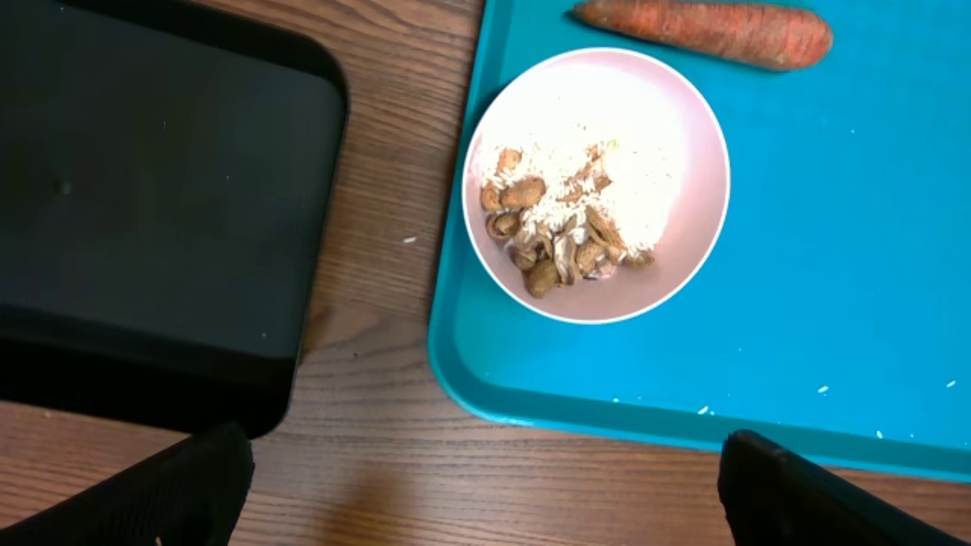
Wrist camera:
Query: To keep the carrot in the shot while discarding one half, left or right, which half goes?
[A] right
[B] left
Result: [B] left
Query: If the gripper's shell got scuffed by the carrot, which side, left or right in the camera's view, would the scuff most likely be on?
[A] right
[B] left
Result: [A] right
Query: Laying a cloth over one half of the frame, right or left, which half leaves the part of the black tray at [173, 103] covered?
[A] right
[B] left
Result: [B] left
